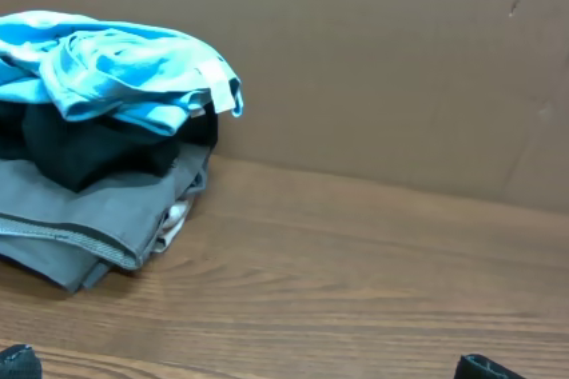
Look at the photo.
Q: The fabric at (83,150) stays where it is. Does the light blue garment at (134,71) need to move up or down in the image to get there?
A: Down.
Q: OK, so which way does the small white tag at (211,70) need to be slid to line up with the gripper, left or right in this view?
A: Right.
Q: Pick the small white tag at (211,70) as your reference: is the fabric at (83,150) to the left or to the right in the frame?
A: Left.
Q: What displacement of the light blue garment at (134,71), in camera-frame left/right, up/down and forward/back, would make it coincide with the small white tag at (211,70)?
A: Right: 5.7 centimetres / up: 1.6 centimetres / forward: 4.4 centimetres.
